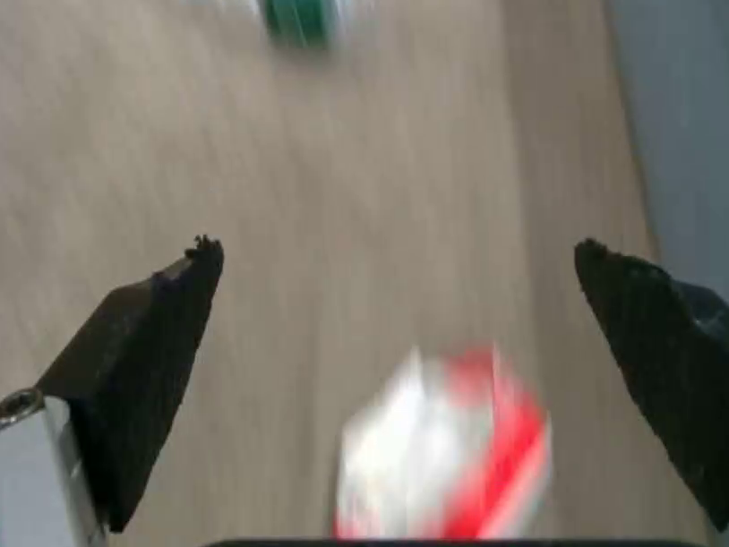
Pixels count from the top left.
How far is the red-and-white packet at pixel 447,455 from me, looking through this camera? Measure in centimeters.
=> 27.0
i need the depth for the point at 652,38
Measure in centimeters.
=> 36.1
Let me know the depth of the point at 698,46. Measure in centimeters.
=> 30.7
